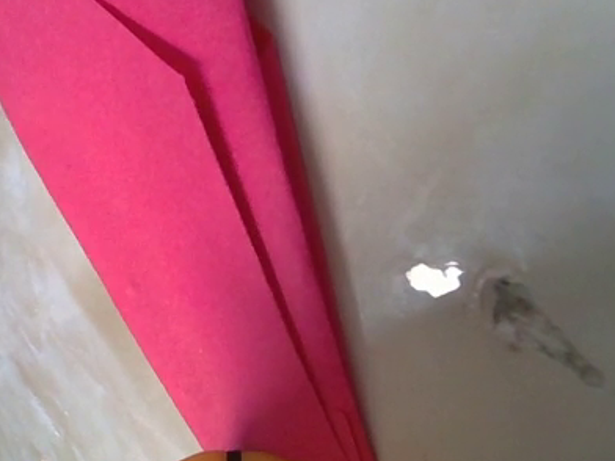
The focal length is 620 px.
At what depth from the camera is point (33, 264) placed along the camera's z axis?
13.3 centimetres

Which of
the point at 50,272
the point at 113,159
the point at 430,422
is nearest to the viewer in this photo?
the point at 430,422

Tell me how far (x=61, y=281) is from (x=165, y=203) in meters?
0.054

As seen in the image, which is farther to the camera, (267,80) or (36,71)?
(36,71)

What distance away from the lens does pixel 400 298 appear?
2.54 inches

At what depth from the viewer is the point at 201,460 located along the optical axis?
3.30 inches

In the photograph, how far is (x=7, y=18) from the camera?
0.095m

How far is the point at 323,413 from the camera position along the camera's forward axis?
75 millimetres

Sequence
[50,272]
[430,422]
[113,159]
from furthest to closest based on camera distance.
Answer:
[50,272], [113,159], [430,422]

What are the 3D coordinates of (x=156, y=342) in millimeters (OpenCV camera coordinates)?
(-25, 18, 98)

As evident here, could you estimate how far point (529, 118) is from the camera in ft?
0.167

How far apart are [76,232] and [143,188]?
27mm

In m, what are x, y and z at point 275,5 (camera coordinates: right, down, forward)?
(-0.003, -0.023, 0.065)

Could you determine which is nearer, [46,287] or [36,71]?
[36,71]

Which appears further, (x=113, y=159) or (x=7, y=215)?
(x=7, y=215)

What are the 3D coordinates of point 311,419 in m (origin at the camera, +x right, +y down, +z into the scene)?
(0.000, 0.024, 0.077)

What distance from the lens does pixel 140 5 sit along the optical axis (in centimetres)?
7.3

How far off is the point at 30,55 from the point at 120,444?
81 millimetres

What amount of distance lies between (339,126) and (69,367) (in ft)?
0.332

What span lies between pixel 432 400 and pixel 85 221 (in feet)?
0.211

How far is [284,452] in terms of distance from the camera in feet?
0.274

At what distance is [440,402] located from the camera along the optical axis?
0.212 ft
